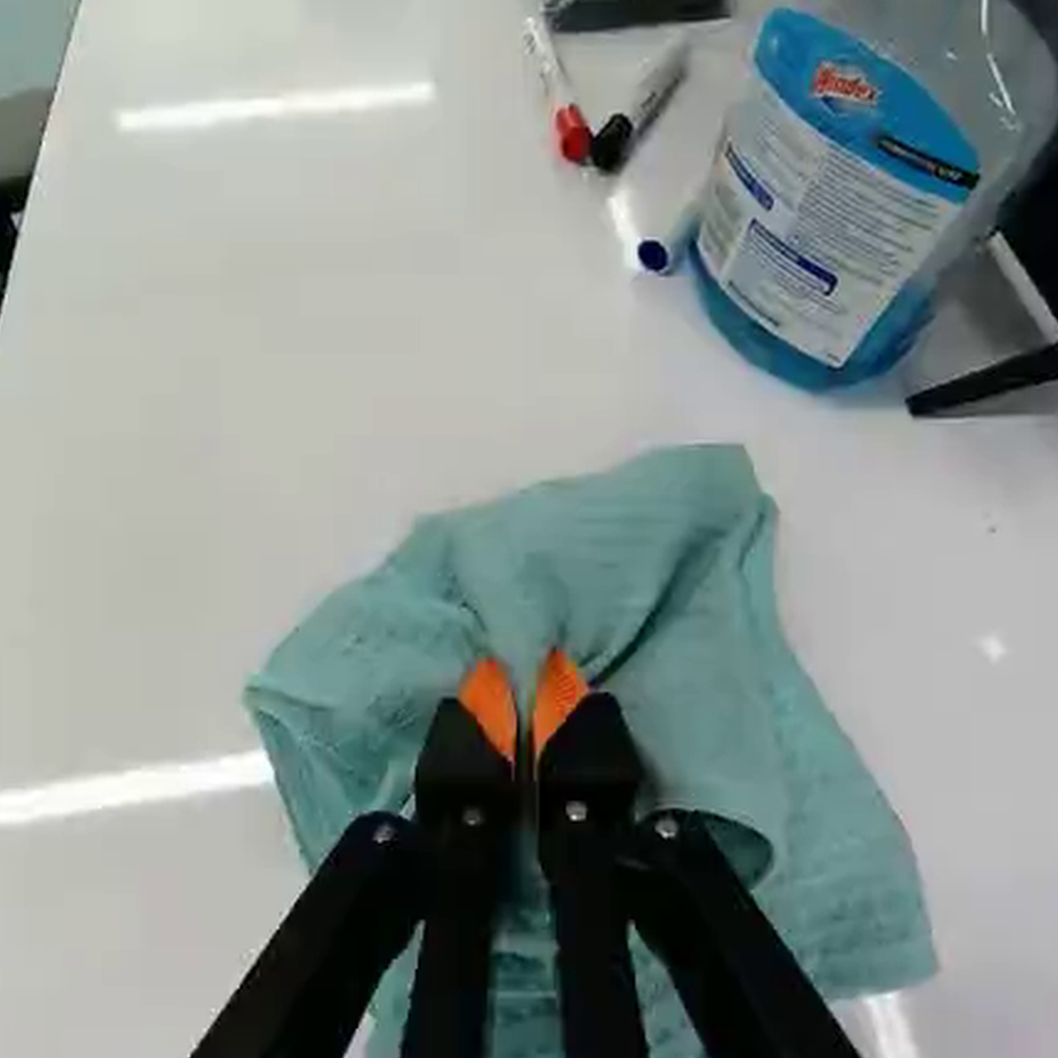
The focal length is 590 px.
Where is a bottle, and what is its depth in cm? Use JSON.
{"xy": [896, 107], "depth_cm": 17.0}
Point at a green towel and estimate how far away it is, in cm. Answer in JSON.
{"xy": [631, 567], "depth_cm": 17.7}
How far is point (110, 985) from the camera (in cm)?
17.4
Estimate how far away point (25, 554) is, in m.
0.231
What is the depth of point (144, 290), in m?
0.287
